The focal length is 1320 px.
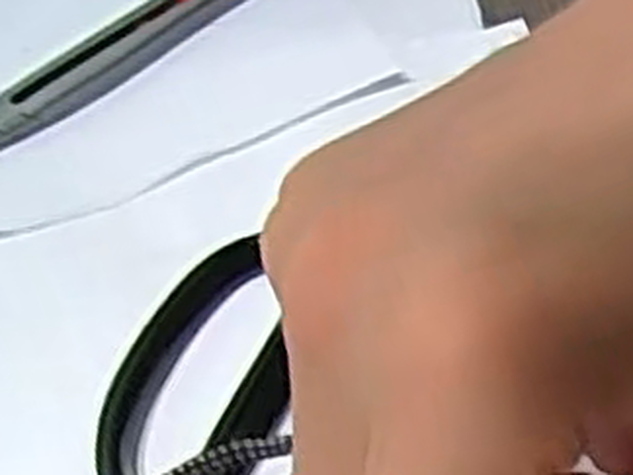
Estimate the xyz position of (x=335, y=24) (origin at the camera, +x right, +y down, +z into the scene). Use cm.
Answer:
(0.6, -6.6, 42.0)

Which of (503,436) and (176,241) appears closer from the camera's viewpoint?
(503,436)

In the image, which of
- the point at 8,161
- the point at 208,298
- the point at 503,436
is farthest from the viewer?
the point at 8,161

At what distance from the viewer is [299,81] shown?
395mm

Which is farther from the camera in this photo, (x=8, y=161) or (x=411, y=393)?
(x=8, y=161)

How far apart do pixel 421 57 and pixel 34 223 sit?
12.7 centimetres

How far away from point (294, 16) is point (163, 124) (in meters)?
0.07

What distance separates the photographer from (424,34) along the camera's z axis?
0.41 meters

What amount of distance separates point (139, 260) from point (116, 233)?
1.2 cm

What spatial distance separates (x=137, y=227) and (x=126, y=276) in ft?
0.05

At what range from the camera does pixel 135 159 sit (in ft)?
1.23

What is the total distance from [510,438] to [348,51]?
27.7 cm

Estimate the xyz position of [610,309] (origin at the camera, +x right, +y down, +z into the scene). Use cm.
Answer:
(3.3, 0.8, 14.6)

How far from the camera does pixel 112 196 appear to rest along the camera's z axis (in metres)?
0.36

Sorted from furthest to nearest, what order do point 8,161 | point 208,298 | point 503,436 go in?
1. point 8,161
2. point 208,298
3. point 503,436

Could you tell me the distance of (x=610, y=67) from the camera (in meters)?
0.17

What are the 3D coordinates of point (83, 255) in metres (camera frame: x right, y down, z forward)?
(-0.060, 0.005, 0.351)

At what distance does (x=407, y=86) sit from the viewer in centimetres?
39.6

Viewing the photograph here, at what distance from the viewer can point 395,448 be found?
14.6 centimetres

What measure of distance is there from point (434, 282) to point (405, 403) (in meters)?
0.01

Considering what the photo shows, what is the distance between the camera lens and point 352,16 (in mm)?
422

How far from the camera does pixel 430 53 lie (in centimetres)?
40.7

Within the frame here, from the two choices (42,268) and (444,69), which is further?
(444,69)
